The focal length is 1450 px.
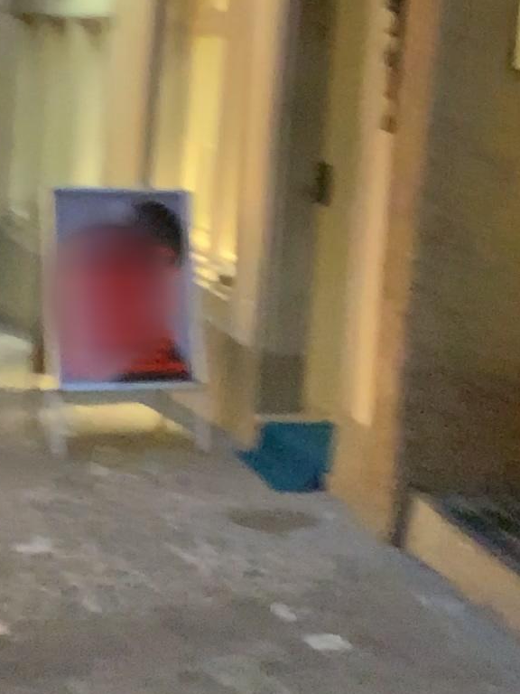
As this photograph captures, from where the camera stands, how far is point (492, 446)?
4.71 meters

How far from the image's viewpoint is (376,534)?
15.4 ft

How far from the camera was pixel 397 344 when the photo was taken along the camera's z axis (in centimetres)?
448

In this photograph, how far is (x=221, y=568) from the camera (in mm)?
4317

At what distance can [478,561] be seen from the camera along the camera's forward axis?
14.2 ft

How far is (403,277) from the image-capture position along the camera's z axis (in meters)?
4.41

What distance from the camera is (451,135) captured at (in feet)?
14.4
